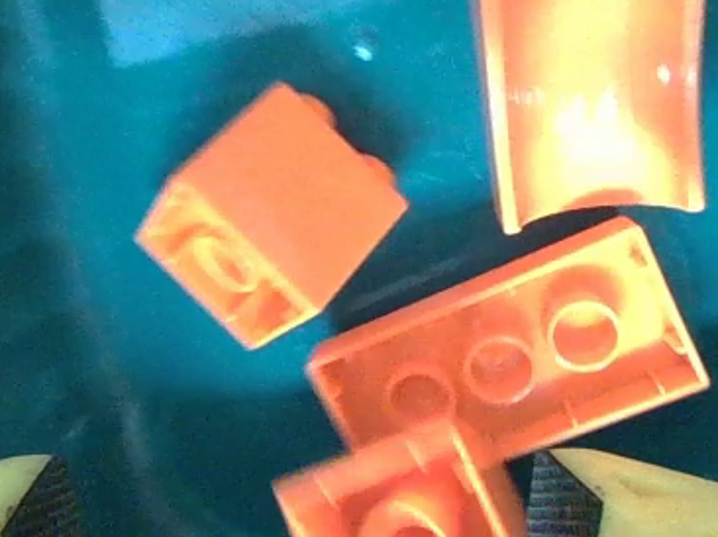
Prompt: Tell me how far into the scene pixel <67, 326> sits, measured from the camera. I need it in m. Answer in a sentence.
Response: The camera depth at pixel <67, 326> is 0.155 m.

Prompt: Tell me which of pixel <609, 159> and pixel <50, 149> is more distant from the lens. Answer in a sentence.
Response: As for pixel <609, 159> and pixel <50, 149>, the farther away is pixel <50, 149>.

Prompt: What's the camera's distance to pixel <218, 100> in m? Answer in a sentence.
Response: Pixel <218, 100> sits 0.146 m from the camera.

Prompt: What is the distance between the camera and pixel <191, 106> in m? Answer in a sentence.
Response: In this image, the depth of pixel <191, 106> is roughly 0.146 m.

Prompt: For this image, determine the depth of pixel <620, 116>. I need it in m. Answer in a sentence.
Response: Pixel <620, 116> sits 0.123 m from the camera.

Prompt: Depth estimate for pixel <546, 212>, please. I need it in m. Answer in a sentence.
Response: The estimated depth of pixel <546, 212> from the camera is 0.133 m.

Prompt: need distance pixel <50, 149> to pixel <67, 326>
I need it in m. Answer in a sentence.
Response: Measured point to point, pixel <50, 149> and pixel <67, 326> are 0.036 m apart.

